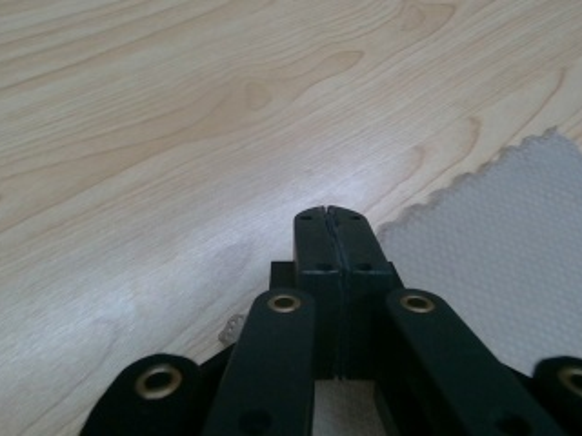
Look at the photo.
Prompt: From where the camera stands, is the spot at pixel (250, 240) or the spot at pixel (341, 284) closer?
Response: The spot at pixel (341, 284).

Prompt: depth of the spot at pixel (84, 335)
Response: 12.3 centimeters.

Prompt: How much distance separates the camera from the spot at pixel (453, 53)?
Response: 19.5 centimeters.

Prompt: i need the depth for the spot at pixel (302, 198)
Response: 15.2 centimeters.

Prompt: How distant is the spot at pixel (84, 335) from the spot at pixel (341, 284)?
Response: 8.8 centimeters.

